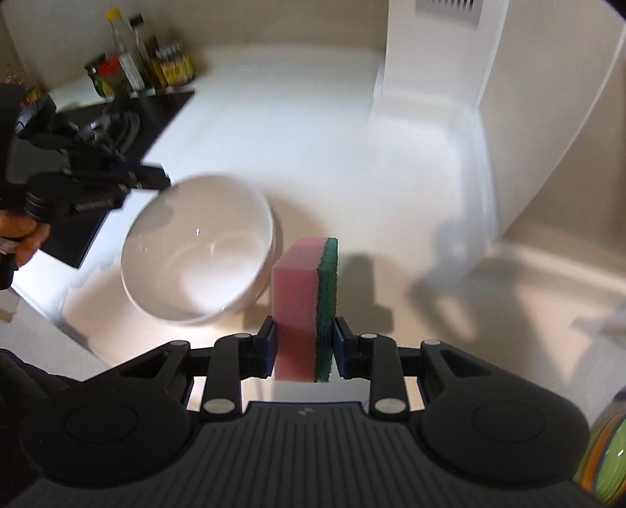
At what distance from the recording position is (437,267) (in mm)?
320

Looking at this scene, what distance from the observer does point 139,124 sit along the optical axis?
49.8 cm

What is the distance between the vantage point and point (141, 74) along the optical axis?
0.478 m

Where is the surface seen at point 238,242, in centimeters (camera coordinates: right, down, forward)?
(-8.7, -1.9, 34.0)

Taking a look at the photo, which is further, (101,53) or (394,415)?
(101,53)

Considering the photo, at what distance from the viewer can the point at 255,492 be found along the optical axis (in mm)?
35

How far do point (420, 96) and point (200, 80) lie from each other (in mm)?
489

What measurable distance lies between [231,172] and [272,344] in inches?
14.05

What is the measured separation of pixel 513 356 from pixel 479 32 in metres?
0.388

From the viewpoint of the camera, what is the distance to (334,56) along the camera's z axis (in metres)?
0.460

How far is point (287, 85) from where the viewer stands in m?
0.501

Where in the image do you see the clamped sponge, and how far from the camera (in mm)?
(305, 304), 119 mm

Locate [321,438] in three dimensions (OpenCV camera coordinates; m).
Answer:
(0.002, 0.035, 0.049)

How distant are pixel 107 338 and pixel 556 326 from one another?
58.7 cm

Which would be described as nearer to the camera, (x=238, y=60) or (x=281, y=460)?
(x=281, y=460)

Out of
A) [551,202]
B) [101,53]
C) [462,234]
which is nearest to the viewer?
[551,202]

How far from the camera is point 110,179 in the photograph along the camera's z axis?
0.203 metres

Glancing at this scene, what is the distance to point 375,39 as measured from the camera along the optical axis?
409 millimetres
